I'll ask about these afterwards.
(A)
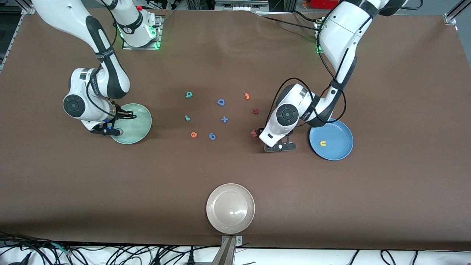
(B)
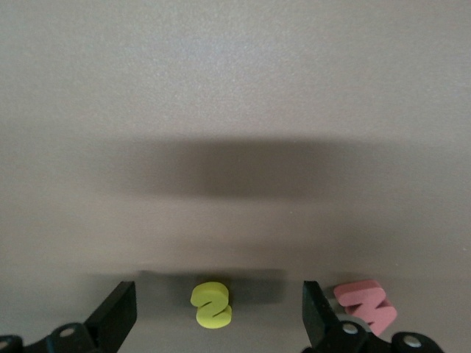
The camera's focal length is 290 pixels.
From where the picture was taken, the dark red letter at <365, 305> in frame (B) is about 0.159 metres away.
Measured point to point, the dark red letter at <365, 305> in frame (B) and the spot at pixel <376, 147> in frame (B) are 0.089 metres apart.
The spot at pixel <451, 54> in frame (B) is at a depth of 0.134 metres.
